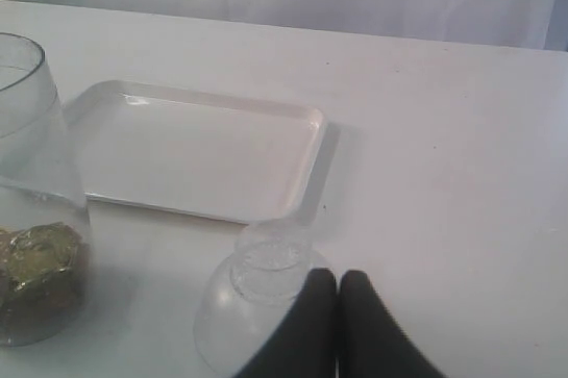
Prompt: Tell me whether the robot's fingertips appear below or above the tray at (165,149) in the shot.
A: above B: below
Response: B

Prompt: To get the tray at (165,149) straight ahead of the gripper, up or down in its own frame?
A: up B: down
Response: B

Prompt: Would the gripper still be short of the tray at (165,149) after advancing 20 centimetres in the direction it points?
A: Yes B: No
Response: A

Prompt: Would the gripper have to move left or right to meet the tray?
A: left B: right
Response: A

